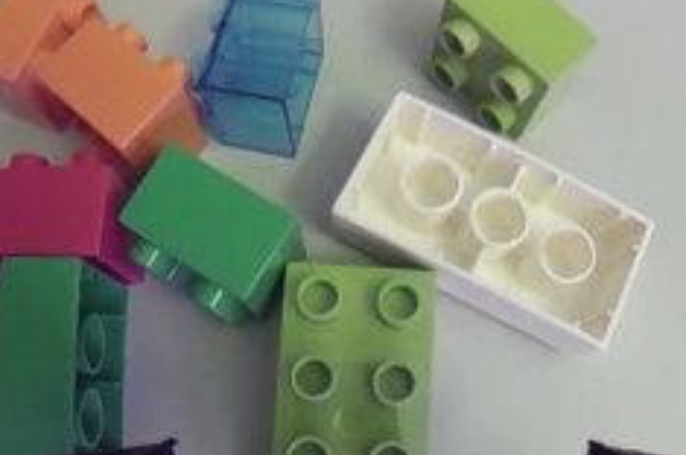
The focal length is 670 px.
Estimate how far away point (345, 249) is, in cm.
15.6
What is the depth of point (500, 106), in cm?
15.4
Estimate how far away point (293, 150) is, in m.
0.155
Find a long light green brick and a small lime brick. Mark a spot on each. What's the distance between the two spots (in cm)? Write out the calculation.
Long light green brick: at (351, 415), depth ≈ 12.9 cm
Small lime brick: at (515, 36), depth ≈ 13.5 cm
Gap across the image ≈ 8.7 cm
Depth gap = 13.5 - 12.9 = 0.6 cm
Distance = √(gap across the image² + depth gap²) = √(8.7² + 0.6²) = 8.7 cm
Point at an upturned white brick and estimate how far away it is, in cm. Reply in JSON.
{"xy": [497, 217], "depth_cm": 14.2}
